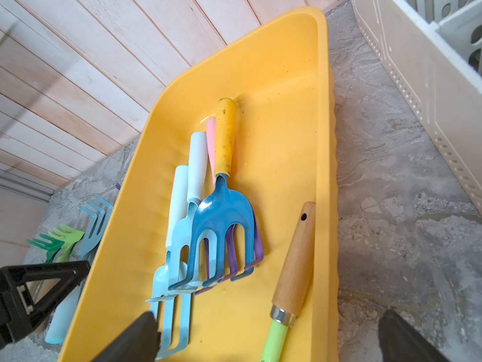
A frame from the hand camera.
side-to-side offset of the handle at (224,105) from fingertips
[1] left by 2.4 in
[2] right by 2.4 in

1

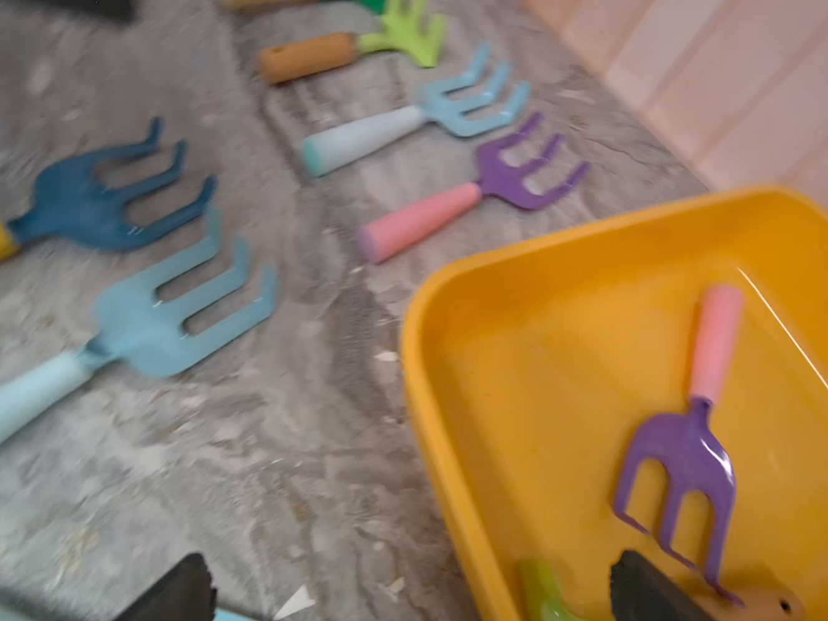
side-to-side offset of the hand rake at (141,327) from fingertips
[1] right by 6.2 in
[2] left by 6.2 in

2

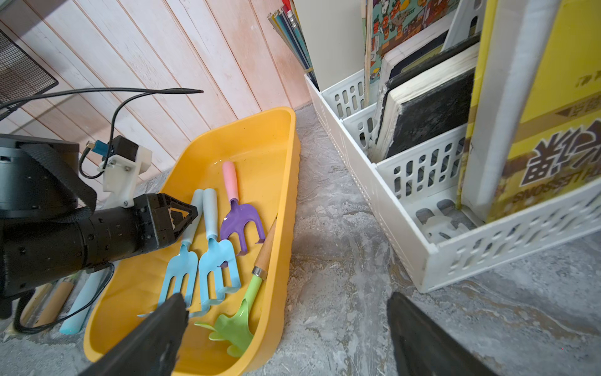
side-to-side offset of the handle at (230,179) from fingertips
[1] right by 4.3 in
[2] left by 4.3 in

2

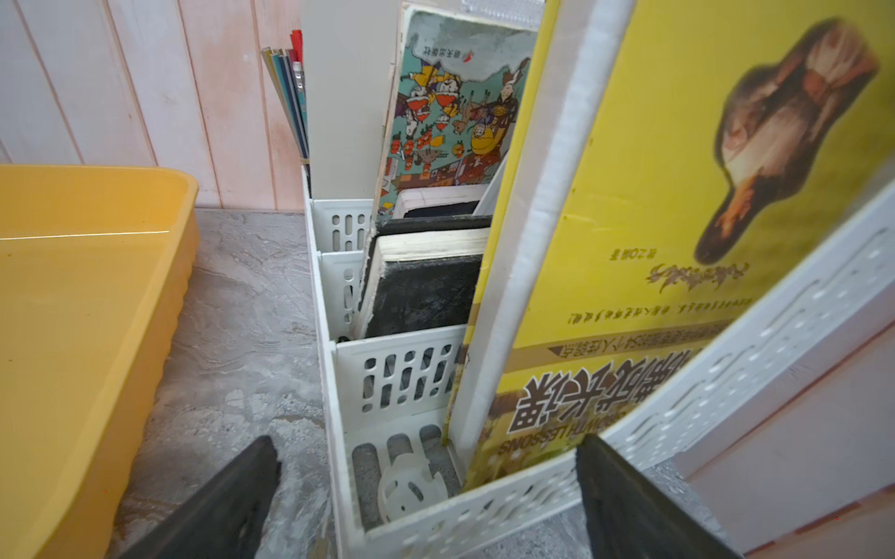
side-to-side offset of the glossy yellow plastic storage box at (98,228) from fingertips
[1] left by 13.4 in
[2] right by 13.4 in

1

